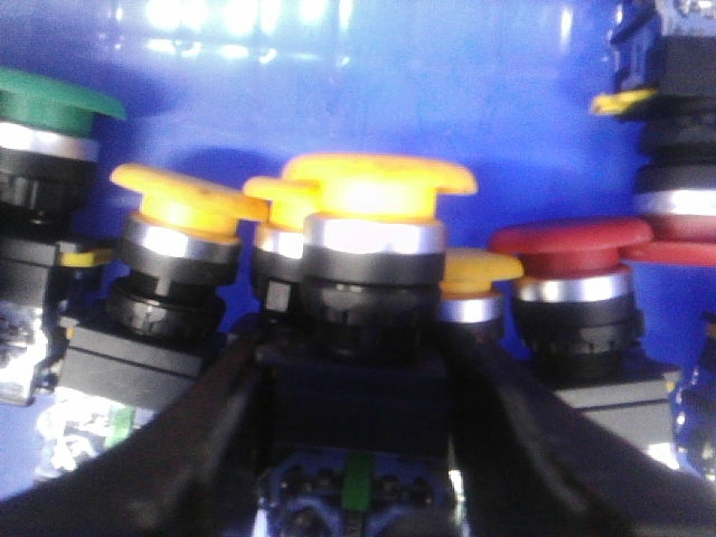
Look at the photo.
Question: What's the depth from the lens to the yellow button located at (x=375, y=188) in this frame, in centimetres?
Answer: around 9.5 cm

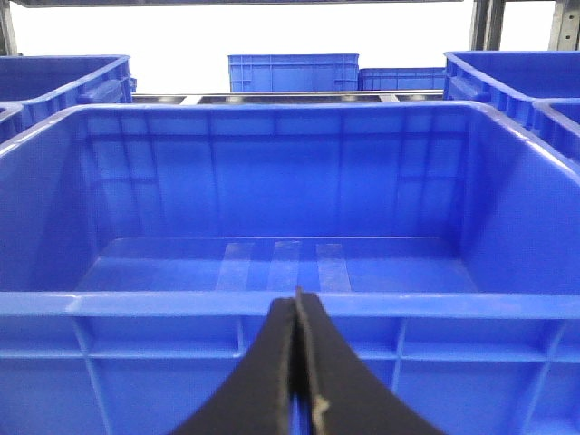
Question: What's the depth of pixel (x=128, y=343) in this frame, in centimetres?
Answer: around 19.3 cm

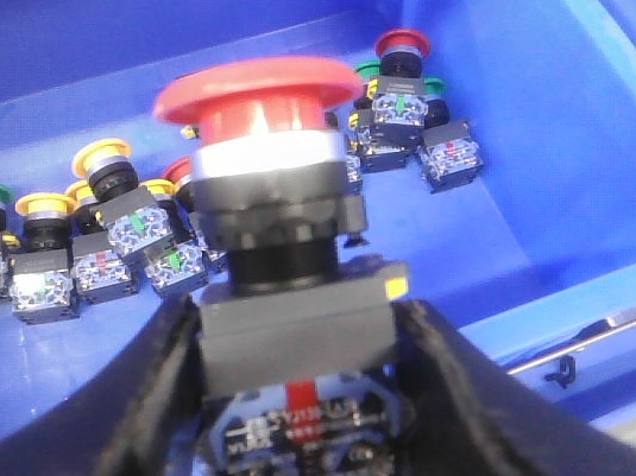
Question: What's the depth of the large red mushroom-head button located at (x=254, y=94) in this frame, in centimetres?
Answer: around 10.3 cm

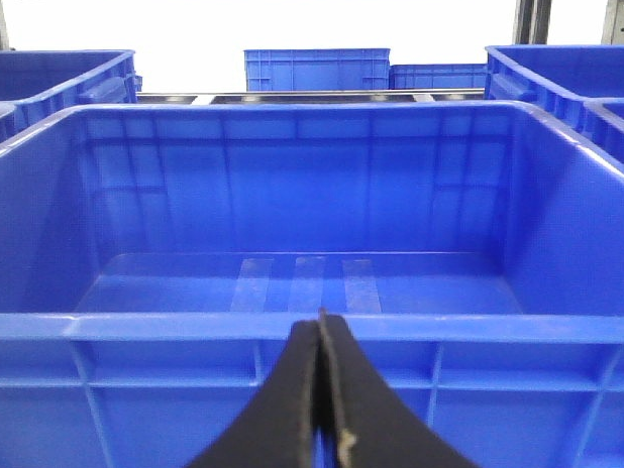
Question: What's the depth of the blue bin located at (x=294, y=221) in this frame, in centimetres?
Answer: around 48.9 cm

